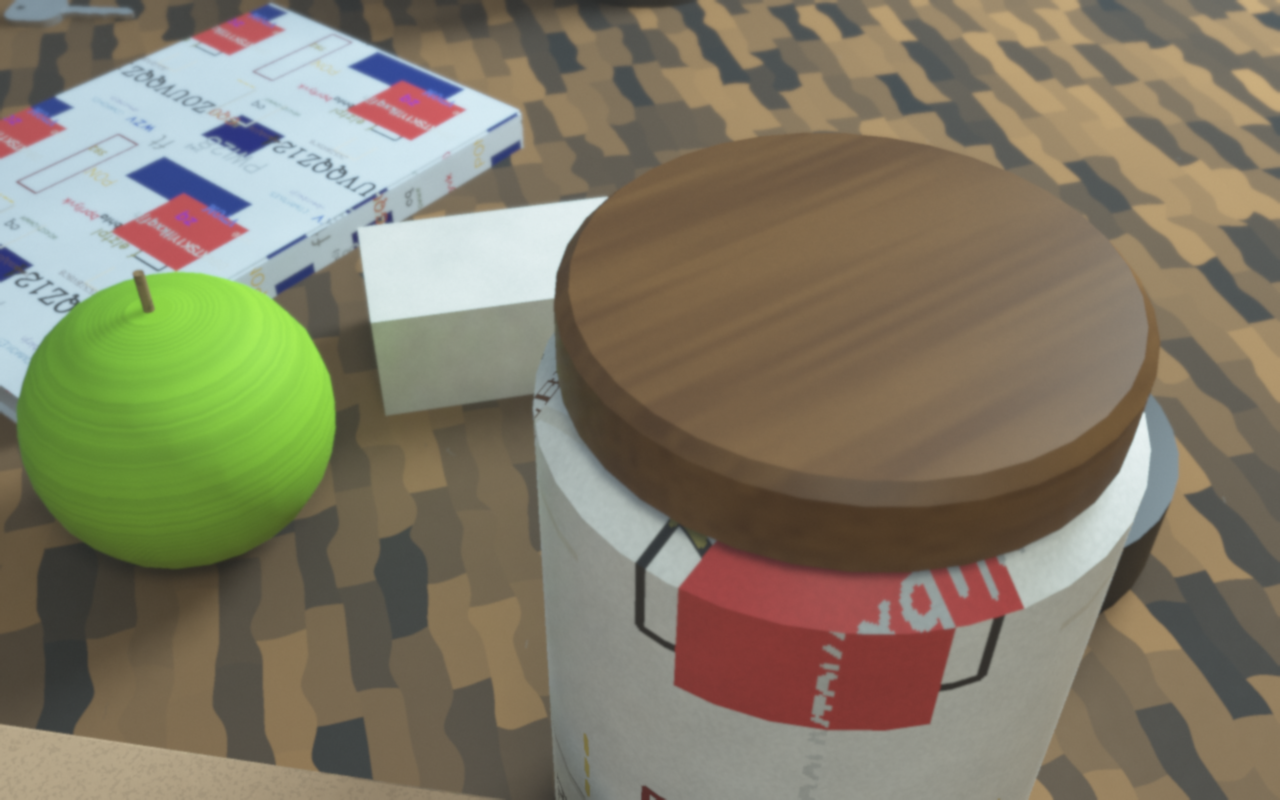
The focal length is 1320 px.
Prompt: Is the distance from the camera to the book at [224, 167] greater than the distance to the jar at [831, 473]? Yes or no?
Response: yes

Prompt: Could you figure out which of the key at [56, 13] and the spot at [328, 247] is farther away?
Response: The key at [56, 13].

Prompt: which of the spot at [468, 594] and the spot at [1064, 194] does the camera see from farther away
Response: The spot at [1064, 194] is further.

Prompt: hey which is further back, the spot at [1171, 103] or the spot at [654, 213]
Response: It would be the spot at [1171, 103].

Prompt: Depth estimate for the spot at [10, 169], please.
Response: 429 mm, roughly.

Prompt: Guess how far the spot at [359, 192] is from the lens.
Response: Around 421 mm.

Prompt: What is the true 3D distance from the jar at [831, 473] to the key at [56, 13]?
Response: I get 497 mm.

